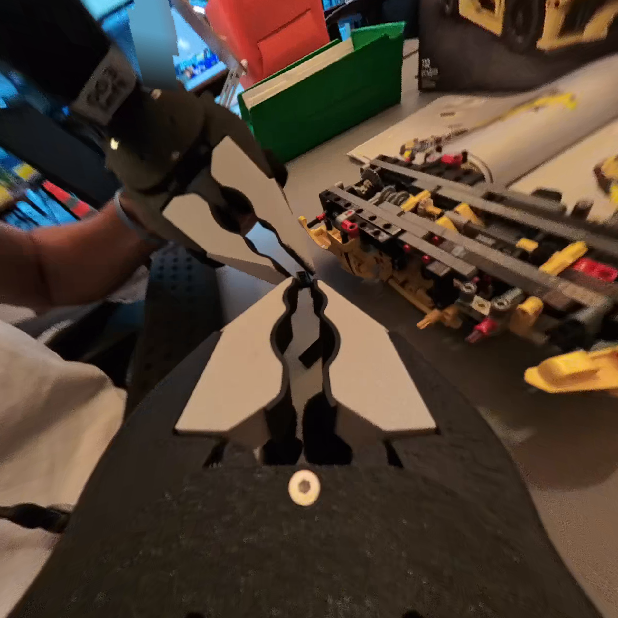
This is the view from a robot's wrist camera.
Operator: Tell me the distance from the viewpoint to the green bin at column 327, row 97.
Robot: about 17.3 in
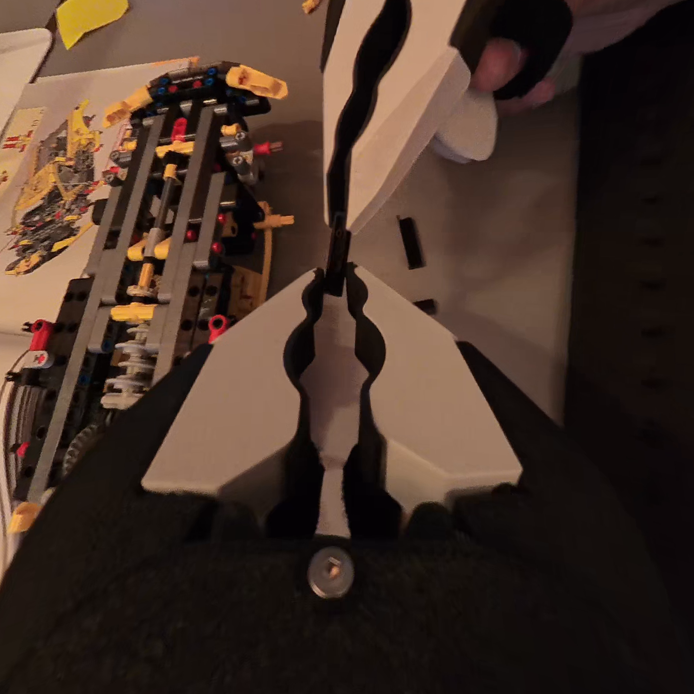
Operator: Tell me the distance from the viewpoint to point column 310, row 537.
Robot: about 7.8 in
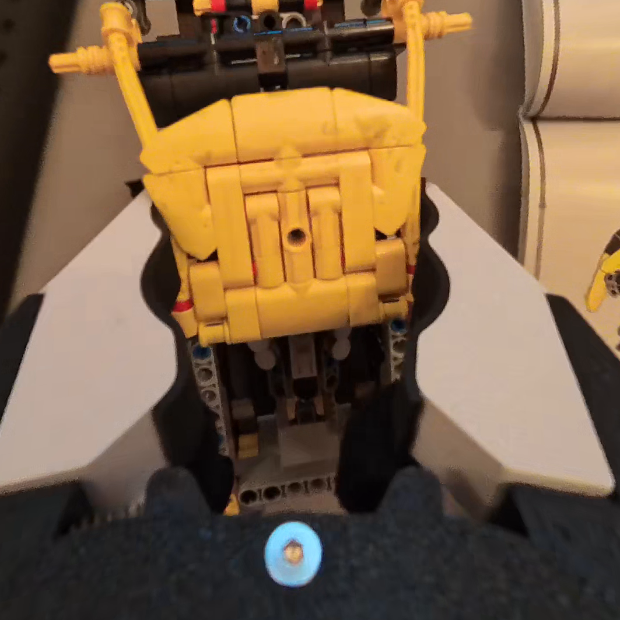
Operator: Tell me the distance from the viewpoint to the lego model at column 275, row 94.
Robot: about 4.1 in
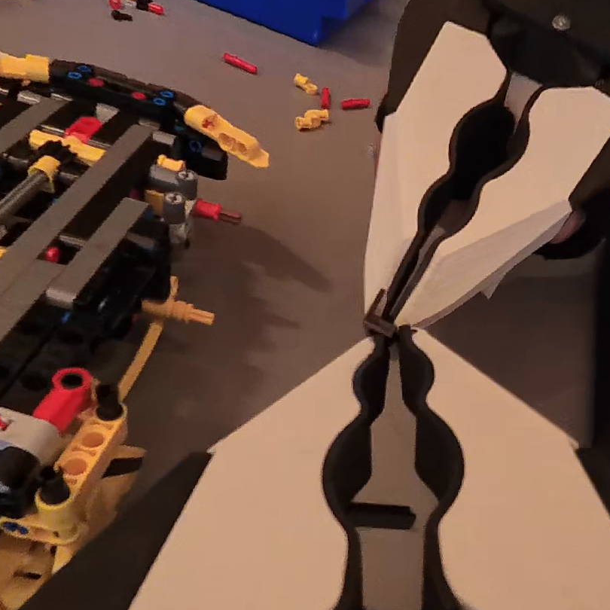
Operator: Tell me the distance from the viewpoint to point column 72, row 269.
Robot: about 7.2 in
